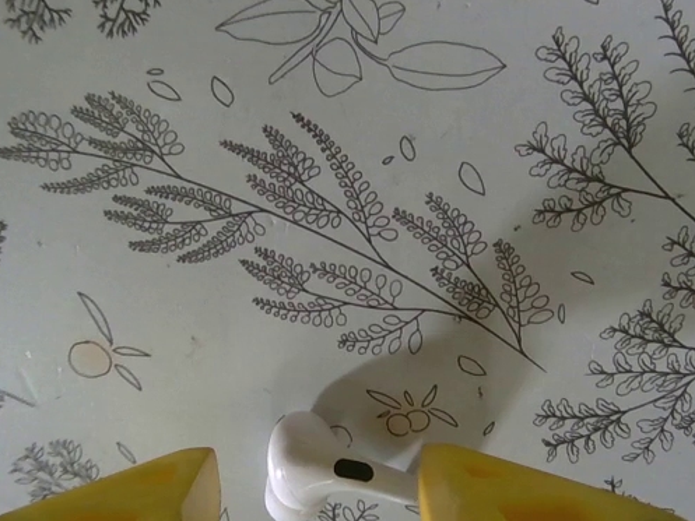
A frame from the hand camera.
Looking at this photo, what's the depth of the surface at (217,221)?
Answer:
101 millimeters
Tell me the distance from the viewpoint to the table at (72,140).
Answer:
96 millimeters
Distance, the surface at (95,247) to the table at (72,140)?
Answer:
20 millimeters
What is the depth value of the earbud at (316,468)?
Answer:
98 millimeters
Kindly provide the distance between the surface at (148,53) and the earbud at (316,468).
Answer:
80 millimeters
distance camera the surface at (148,53)
Answer:
94 millimeters
